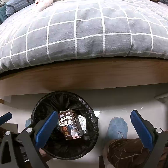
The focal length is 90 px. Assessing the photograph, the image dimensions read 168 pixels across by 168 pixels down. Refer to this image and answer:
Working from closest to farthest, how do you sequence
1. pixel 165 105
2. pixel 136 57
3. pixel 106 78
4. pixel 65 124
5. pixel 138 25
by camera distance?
pixel 138 25 → pixel 136 57 → pixel 106 78 → pixel 65 124 → pixel 165 105

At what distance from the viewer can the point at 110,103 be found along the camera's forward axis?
551 millimetres

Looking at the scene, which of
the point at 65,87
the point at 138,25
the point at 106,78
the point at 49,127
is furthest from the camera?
the point at 65,87

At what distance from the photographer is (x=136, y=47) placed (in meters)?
0.132

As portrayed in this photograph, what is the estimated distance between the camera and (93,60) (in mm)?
196

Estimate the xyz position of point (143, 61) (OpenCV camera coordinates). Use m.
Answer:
(0.144, -0.058, 0.180)

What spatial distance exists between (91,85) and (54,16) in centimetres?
24.3

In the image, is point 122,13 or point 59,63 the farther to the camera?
point 59,63

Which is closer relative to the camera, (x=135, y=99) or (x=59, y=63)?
(x=59, y=63)

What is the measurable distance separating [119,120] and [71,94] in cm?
34.4

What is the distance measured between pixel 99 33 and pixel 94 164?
2.244 feet

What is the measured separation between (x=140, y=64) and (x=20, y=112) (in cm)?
87.1

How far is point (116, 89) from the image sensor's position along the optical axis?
0.580 metres

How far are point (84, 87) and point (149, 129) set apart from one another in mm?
277

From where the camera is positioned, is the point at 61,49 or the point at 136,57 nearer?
the point at 61,49

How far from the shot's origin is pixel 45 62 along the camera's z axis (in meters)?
0.164

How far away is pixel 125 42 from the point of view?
0.129 m

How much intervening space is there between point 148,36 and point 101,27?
8.9 centimetres

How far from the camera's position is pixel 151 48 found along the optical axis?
0.125 m

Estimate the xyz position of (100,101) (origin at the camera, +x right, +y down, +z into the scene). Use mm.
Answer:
(108, 113, 564)

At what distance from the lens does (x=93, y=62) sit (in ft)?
0.642

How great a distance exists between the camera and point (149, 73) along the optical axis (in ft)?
0.775

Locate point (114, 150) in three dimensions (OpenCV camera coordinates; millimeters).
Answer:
(116, 278, 283)
